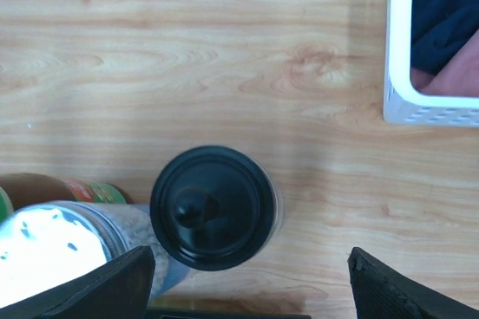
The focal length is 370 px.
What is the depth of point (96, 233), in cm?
14.4
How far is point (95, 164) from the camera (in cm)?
30.0
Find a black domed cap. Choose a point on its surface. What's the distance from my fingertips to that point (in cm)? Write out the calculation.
Where the fingertips would meet: at (247, 254), depth ≈ 14.9 cm
Black domed cap: at (228, 179), depth ≈ 17.8 cm
Forward = object depth - fingertip depth = 17.8 - 14.9 = 2.9 cm
Right of the fingertips ≈ -1.0 cm
Down from the fingertips ≈ -3.2 cm
Straight-line distance = √(forward² + right² + down²) = √(2.9² + (-1.0)² + (-3.2)²) = 4.4 cm
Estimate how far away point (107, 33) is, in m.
0.30
